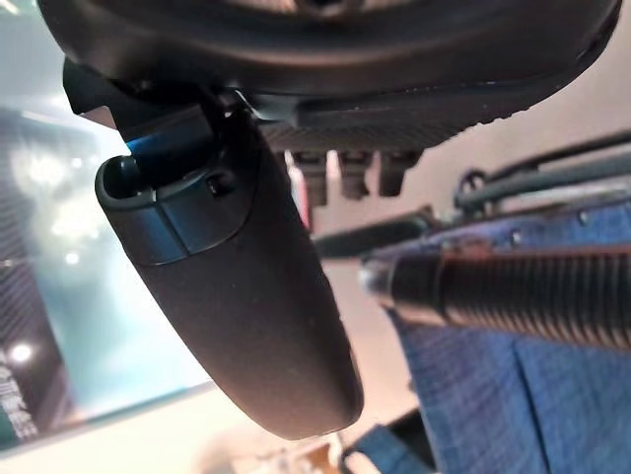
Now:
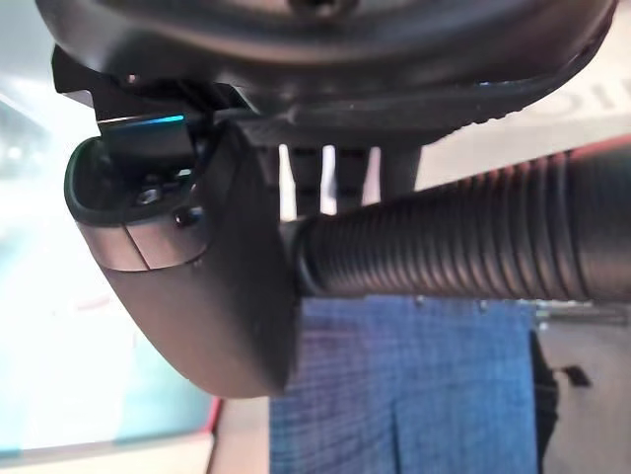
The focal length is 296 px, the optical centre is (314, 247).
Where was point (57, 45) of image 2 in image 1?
on the gripper
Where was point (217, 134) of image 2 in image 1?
on the gripper
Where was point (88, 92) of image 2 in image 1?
on the gripper
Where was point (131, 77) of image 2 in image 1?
on the gripper
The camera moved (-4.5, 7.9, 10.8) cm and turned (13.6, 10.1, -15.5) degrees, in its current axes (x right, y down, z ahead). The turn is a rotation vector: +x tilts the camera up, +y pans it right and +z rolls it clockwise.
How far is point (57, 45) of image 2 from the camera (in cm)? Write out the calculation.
Match in image 1: it moves with the camera, so can't triangulate
Estimated depth ≈ 4.6 cm
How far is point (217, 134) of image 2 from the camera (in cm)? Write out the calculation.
Match in image 1: it moves with the camera, so can't triangulate
Estimated depth ≈ 5.8 cm
